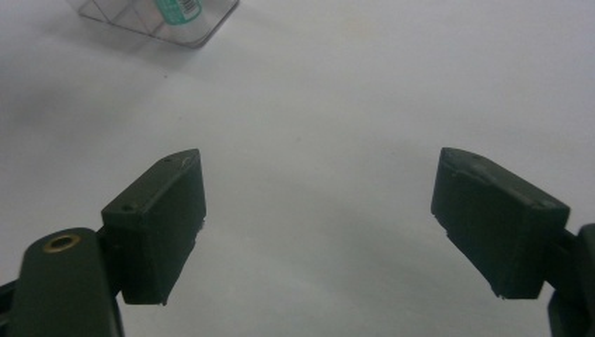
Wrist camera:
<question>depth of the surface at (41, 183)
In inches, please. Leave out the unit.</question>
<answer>6.7</answer>
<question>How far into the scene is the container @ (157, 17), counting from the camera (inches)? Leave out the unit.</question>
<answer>8.0</answer>
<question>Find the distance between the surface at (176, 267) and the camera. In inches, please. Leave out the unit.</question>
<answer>3.1</answer>
